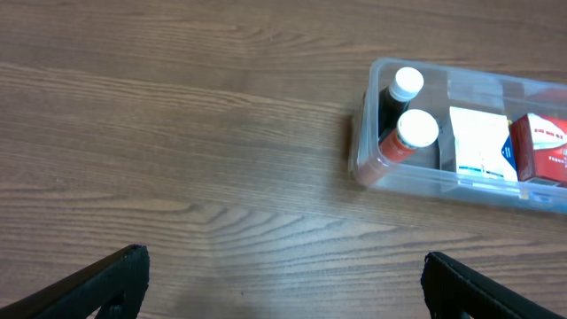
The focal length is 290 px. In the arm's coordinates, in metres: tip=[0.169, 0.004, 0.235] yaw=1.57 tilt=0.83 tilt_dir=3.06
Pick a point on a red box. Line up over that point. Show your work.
Red box: at (538, 131)
Spot straight below the gripper: (262, 268)
Gap right in the picture ≈ 0.324 m
Gap up in the picture ≈ 0.157 m
Picture right, in the arm's axes = (cos(yaw), sin(yaw)) = (cos(1.57), sin(1.57)) = (0.001, 1.000)
Picture up, in the arm's axes = (-sin(yaw), cos(yaw)) = (-1.000, 0.001)
Move = gap right * picture right + gap up * picture up = 0.324 * (0.001, 1.000) + 0.157 * (-1.000, 0.001) = (-0.157, 0.324) m
Goal = tip + move = (0.169, 0.004) + (-0.157, 0.324) = (0.012, 0.328) m
Distance to move = sqrt((-0.157)^2 + 0.324^2) = 0.360 m
Lined up to begin with (within 0.02 m)? 0.360 >= 0.02, so no
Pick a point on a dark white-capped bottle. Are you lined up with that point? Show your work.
Dark white-capped bottle: at (402, 89)
Spot straight below the gripper: (262, 268)
Gap right in the picture ≈ 0.131 m
Gap up in the picture ≈ 0.168 m
Picture right, in the arm's axes = (cos(yaw), sin(yaw)) = (cos(1.57), sin(1.57)) = (0.001, 1.000)
Picture up, in the arm's axes = (-sin(yaw), cos(yaw)) = (-1.000, 0.001)
Move = gap right * picture right + gap up * picture up = 0.131 * (0.001, 1.000) + 0.168 * (-1.000, 0.001) = (-0.168, 0.131) m
Goal = tip + move = (0.169, 0.004) + (-0.168, 0.131) = (0.001, 0.135) m
Distance to move = sqrt((-0.168)^2 + 0.131^2) = 0.213 m
Lined up (within 0.02 m)? 0.213 >= 0.02, so no
